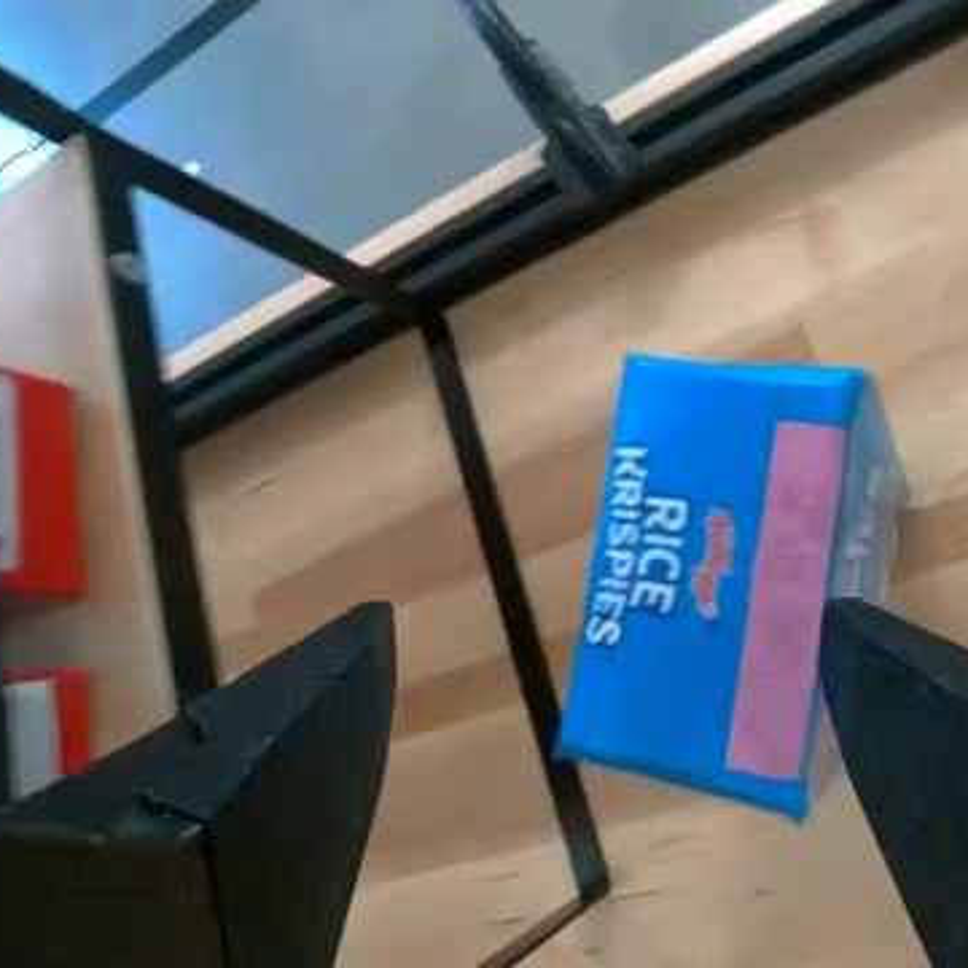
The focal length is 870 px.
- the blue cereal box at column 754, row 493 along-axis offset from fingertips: 32 millimeters
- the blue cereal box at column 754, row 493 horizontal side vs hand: right
